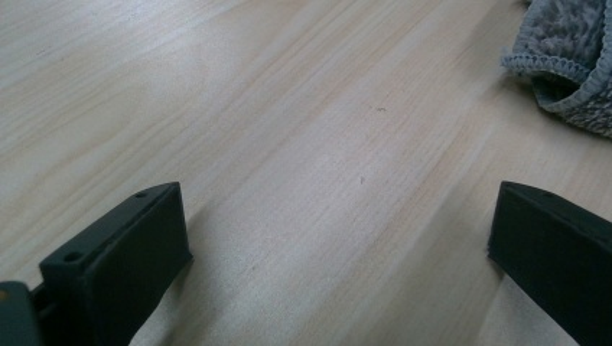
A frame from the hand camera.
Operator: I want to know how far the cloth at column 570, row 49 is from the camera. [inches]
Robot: 4.1 in
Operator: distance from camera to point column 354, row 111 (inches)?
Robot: 4.9 in
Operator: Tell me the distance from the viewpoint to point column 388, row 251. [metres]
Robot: 0.099 m
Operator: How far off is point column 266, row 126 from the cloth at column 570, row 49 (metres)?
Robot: 0.108 m
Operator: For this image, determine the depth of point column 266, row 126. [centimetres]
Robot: 12.0 cm
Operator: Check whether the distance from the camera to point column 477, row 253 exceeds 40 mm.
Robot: Yep
